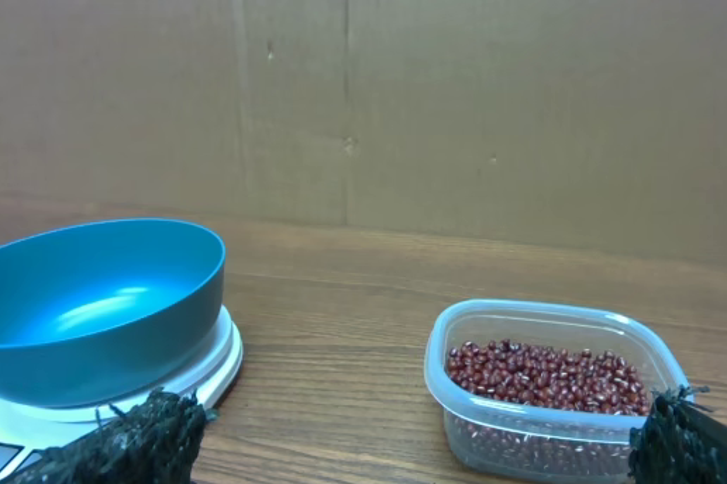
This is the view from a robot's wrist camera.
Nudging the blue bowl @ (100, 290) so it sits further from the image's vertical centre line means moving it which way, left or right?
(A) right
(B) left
(B)
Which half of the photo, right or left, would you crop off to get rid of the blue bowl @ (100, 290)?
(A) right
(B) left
(B)
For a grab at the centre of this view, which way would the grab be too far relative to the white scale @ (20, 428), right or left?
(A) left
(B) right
(B)
